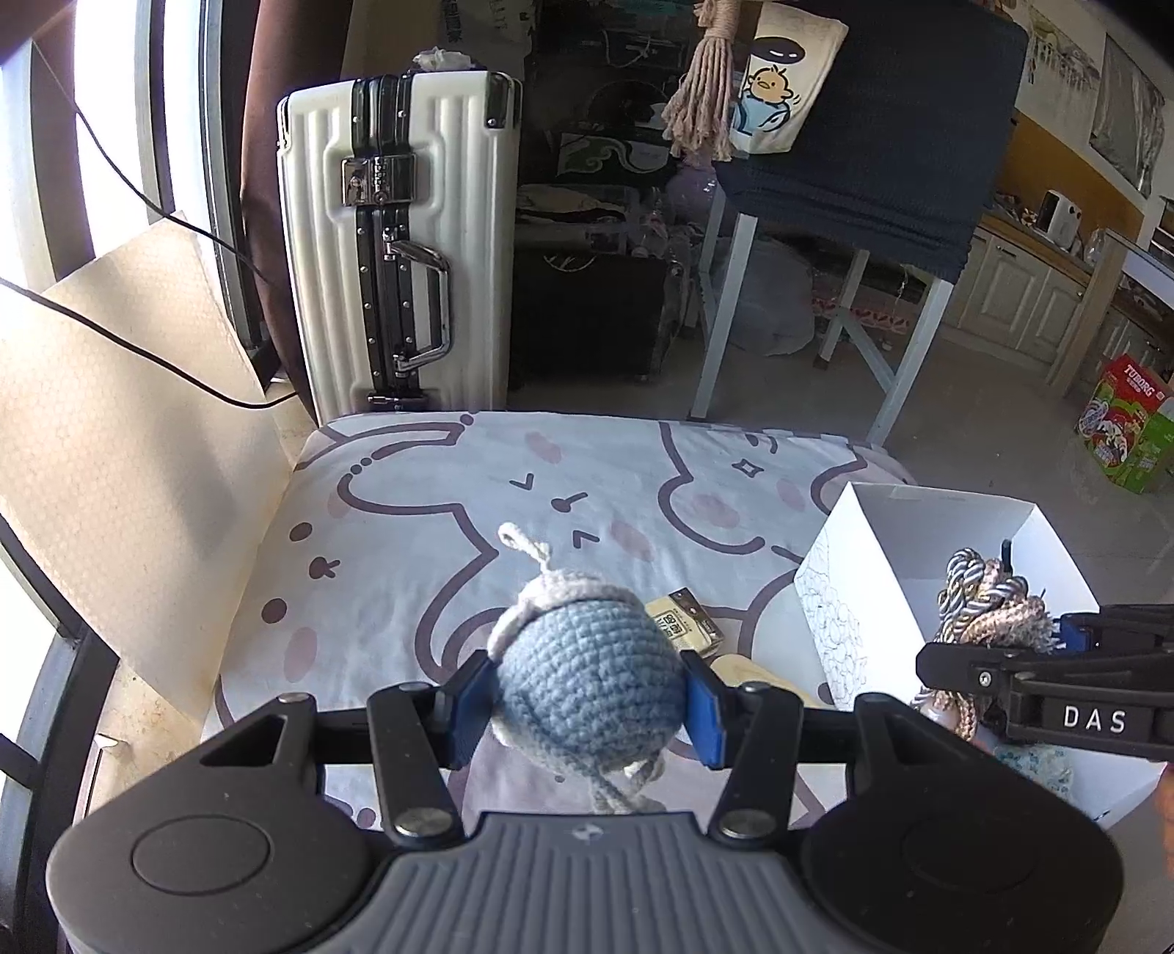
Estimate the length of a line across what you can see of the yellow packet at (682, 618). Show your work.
Physical size ~ 5.4 cm
Edge pixels: (664, 596), (710, 653)
Size in pixels = sqrt((710 - 664)**2 + (653 - 596)**2) = 73 px
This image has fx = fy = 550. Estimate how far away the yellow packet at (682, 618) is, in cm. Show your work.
Depth = focal length * physical size / size in pixels = 550 * 5.4 / 73 = 40.7 cm
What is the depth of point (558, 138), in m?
1.016
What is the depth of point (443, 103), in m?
0.356
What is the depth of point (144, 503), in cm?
30.0
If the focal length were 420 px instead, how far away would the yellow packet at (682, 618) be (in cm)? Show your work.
Depth = focal length * physical size / size in pixels = 420 * 5.4 / 73 = 31.1 cm
